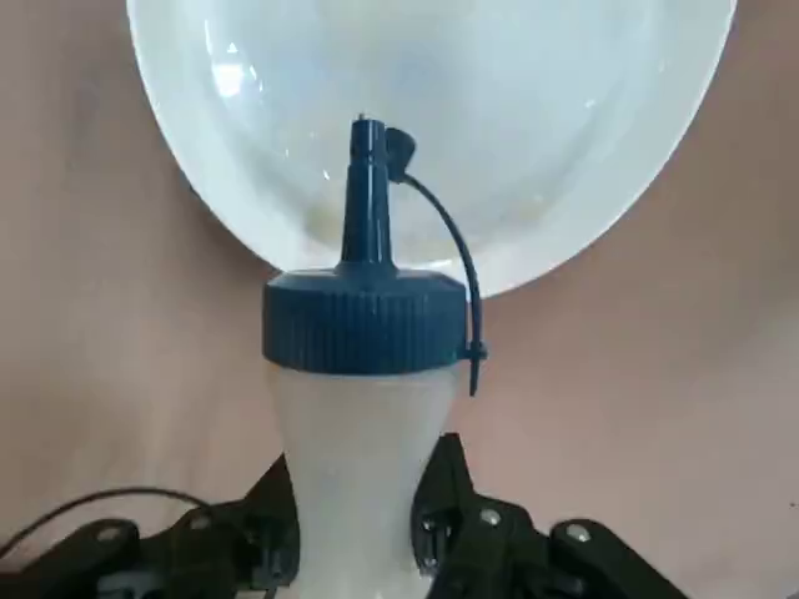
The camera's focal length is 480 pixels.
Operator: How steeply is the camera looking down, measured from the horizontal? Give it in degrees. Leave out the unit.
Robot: 52
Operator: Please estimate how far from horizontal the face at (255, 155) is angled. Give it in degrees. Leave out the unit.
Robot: 34
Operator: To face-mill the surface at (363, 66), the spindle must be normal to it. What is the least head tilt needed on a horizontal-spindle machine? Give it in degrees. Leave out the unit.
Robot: 88
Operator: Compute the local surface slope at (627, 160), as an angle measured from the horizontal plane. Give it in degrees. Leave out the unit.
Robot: 37
